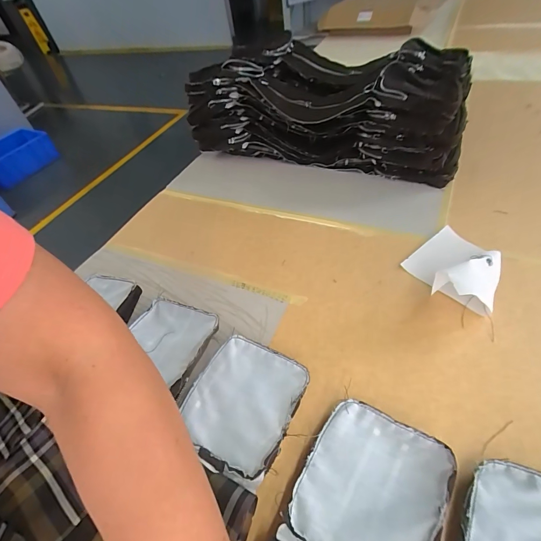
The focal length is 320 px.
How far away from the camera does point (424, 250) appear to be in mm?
469

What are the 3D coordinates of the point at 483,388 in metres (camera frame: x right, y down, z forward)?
(0.229, 0.126, 0.341)

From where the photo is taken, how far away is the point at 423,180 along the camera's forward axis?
0.575m

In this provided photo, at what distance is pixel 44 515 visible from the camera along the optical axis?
0.305m

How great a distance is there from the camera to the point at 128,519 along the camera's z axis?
179 mm

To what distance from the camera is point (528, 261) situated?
0.443 meters

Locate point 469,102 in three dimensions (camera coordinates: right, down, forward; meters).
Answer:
(0.441, -0.371, 0.704)

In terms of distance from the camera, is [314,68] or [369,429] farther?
[314,68]

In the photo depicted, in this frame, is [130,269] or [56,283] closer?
[56,283]

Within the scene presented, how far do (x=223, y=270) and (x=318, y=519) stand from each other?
1.106 feet

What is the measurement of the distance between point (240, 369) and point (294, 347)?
73 mm

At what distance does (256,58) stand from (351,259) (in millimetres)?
514

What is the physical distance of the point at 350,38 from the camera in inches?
40.13

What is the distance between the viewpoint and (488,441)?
31.1cm

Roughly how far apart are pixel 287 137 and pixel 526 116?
0.508 meters

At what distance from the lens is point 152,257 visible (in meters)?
0.534

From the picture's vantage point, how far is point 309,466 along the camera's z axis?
0.301 metres

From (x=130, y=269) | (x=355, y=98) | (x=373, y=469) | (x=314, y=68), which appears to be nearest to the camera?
(x=373, y=469)

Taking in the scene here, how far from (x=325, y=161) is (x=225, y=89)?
0.242 m

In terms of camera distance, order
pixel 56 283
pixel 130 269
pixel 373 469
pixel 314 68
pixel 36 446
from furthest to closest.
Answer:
pixel 314 68 > pixel 130 269 > pixel 36 446 > pixel 373 469 > pixel 56 283

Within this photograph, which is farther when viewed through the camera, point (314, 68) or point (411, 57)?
point (314, 68)

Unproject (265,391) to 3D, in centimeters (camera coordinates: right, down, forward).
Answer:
(-0.5, 13.6, 35.7)

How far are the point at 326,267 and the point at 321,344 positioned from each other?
13.1 cm
